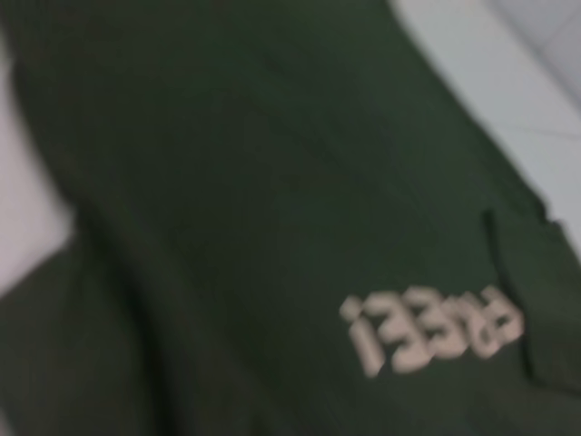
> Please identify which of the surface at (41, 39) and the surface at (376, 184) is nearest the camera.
The surface at (41, 39)
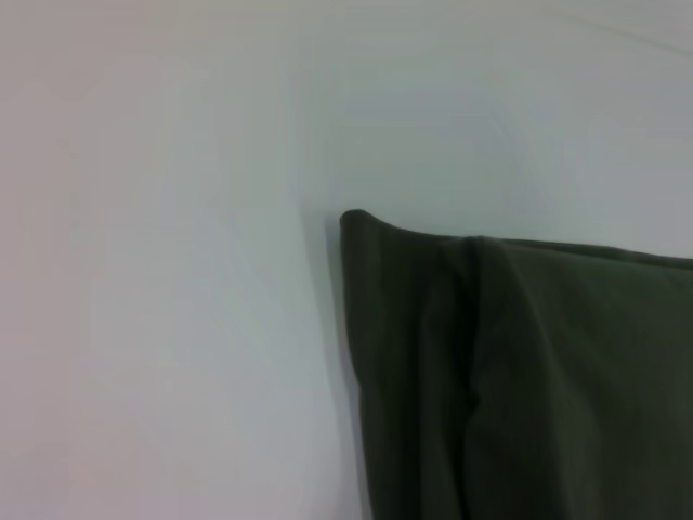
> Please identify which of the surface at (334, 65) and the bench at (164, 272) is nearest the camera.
The bench at (164, 272)
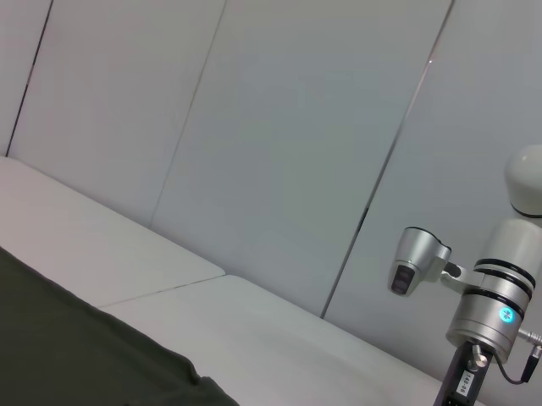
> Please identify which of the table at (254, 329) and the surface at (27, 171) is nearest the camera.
The table at (254, 329)
